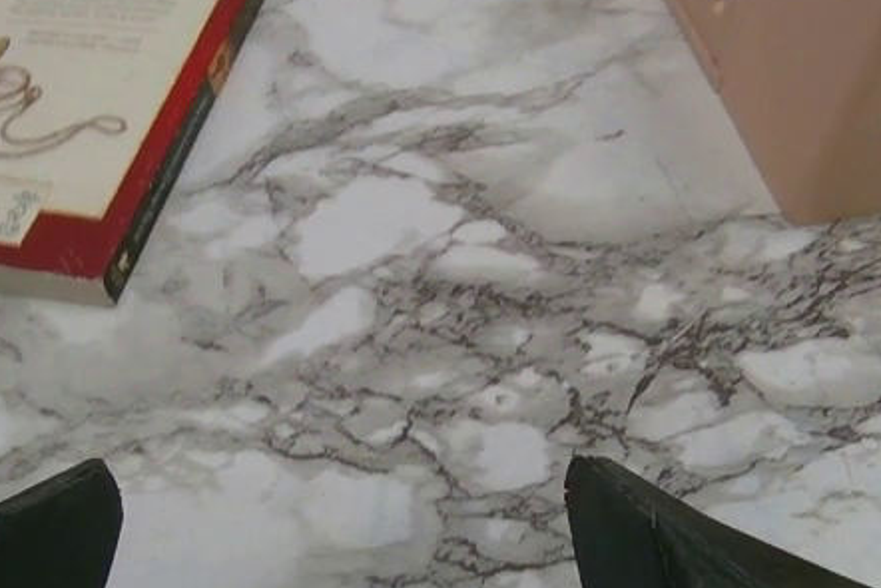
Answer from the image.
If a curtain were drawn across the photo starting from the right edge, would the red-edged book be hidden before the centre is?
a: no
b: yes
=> a
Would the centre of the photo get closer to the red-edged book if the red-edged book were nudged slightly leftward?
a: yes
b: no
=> b
